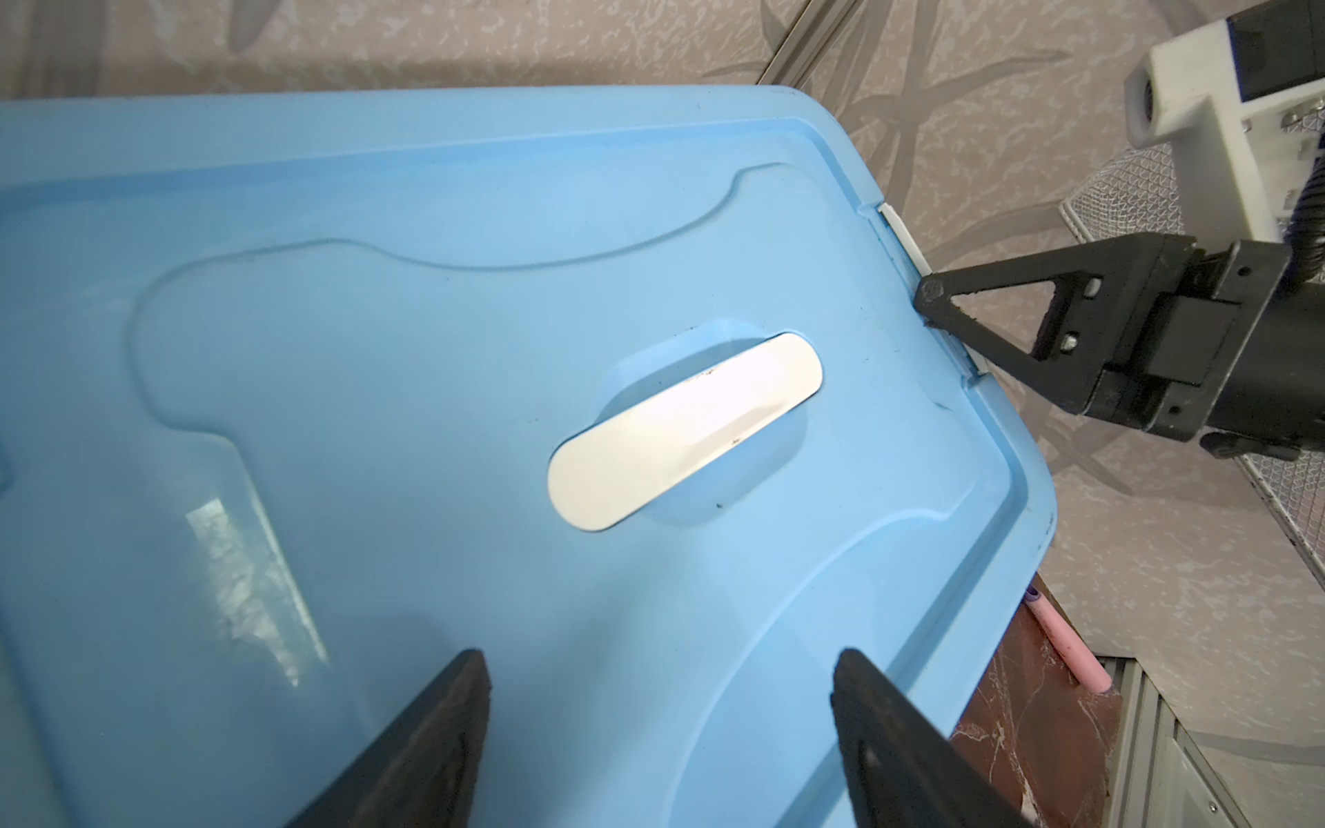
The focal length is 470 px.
**Knock the blue lid into the white handle: which way does the white handle go on camera, left or right?**
Right

**If I tell someone standing where the camera is to look left of the white handle to find the blue lid, is that correct advice?**
Yes

**Which of the blue lid or the white handle sits with a smaller gap to the image's lower border?**
The white handle

